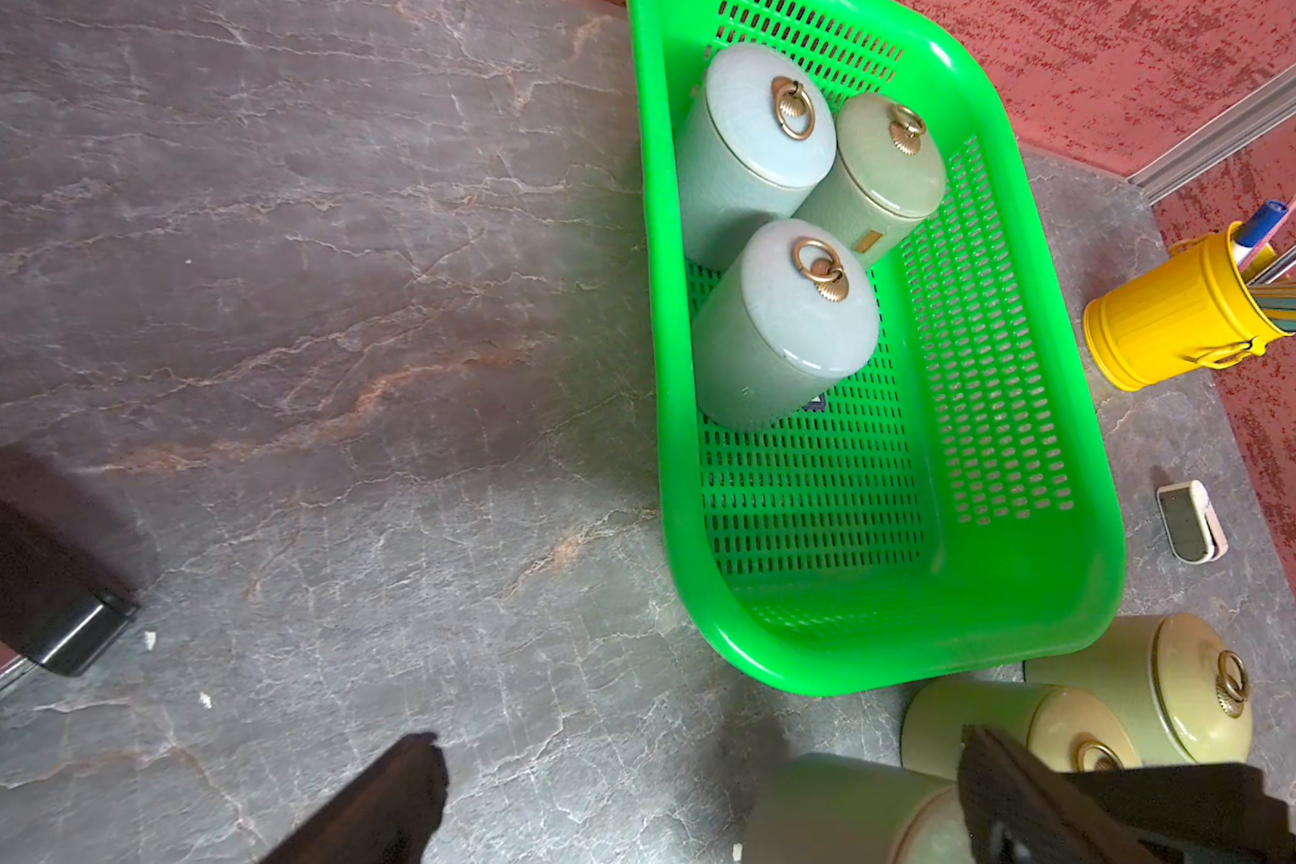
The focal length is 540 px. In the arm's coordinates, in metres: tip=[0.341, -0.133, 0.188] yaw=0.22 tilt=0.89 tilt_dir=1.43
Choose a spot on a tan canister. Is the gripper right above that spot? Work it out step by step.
Tan canister: at (1159, 668)
Spot straight below the gripper: (544, 695)
Offset right in the image ~ 0.320 m
Offset up in the image ~ 0.009 m
Image right, in the arm's axes = (cos(yaw), sin(yaw)) = (cos(0.22), sin(0.22)) = (0.976, 0.218)
Image up, in the arm's axes = (-sin(yaw), cos(yaw)) = (-0.218, 0.976)
Move = offset right * image right + offset up * image up = 0.320 * (0.976, 0.218) + 0.009 * (-0.218, 0.976) = (0.310, 0.079) m
Target = tip + move = (0.341, -0.133) + (0.310, 0.079) = (0.651, -0.054) m
Length of the move = sqrt(0.310**2 + 0.079**2) = 0.320 m
Lined up (within 0.02 m)? 0.320 >= 0.02, so no
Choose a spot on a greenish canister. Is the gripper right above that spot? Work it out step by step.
Greenish canister: at (876, 194)
Spot straight below the gripper: (544, 695)
Offset right in the image ~ 0.145 m
Offset up in the image ~ 0.246 m
Image right, in the arm's axes = (cos(yaw), sin(yaw)) = (cos(0.22), sin(0.22)) = (0.976, 0.218)
Image up, in the arm's axes = (-sin(yaw), cos(yaw)) = (-0.218, 0.976)
Move = offset right * image right + offset up * image up = 0.145 * (0.976, 0.218) + 0.246 * (-0.218, 0.976) = (0.088, 0.272) m
Target = tip + move = (0.341, -0.133) + (0.088, 0.272) = (0.429, 0.139) m
Length of the move = sqrt(0.088**2 + 0.272**2) = 0.286 m
Lined up (within 0.02 m)? 0.286 >= 0.02, so no
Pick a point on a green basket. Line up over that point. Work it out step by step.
Green basket: at (897, 538)
Spot straight below the gripper: (544, 695)
Offset right in the image ~ 0.216 m
Offset up in the image ~ 0.084 m
Image right, in the arm's axes = (cos(yaw), sin(yaw)) = (cos(0.22), sin(0.22)) = (0.976, 0.218)
Image up, in the arm's axes = (-sin(yaw), cos(yaw)) = (-0.218, 0.976)
Move = offset right * image right + offset up * image up = 0.216 * (0.976, 0.218) + 0.084 * (-0.218, 0.976) = (0.193, 0.129) m
Target = tip + move = (0.341, -0.133) + (0.193, 0.129) = (0.534, -0.004) m
Length of the move = sqrt(0.193**2 + 0.129**2) = 0.232 m
Lined up to begin with (within 0.02 m)? 0.232 >= 0.02, so no
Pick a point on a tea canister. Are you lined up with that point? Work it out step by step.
Tea canister: at (758, 130)
Spot straight below the gripper: (544, 695)
Offset right in the image ~ 0.066 m
Offset up in the image ~ 0.248 m
Image right, in the arm's axes = (cos(yaw), sin(yaw)) = (cos(0.22), sin(0.22)) = (0.976, 0.218)
Image up, in the arm's axes = (-sin(yaw), cos(yaw)) = (-0.218, 0.976)
Move = offset right * image right + offset up * image up = 0.066 * (0.976, 0.218) + 0.248 * (-0.218, 0.976) = (0.010, 0.256) m
Target = tip + move = (0.341, -0.133) + (0.010, 0.256) = (0.351, 0.123) m
Length of the move = sqrt(0.010**2 + 0.256**2) = 0.256 m
Lined up (within 0.02 m)? 0.256 >= 0.02, so no
